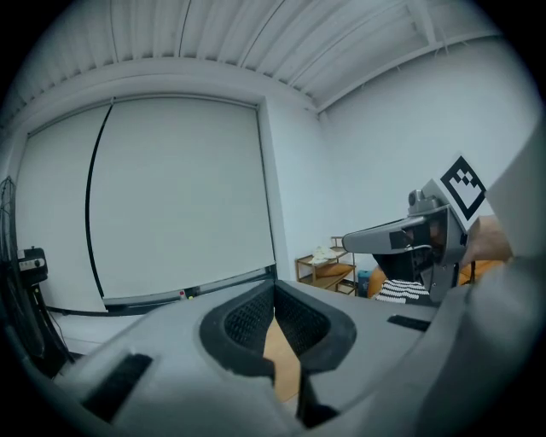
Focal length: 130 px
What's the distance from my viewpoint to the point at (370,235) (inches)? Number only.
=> 4.4
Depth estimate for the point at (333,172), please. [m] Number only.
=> 1.771
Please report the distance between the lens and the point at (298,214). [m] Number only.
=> 1.334
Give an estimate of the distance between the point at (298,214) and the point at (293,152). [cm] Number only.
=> 72.2
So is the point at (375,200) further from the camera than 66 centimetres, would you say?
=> yes
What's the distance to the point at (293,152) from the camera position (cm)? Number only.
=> 137.8
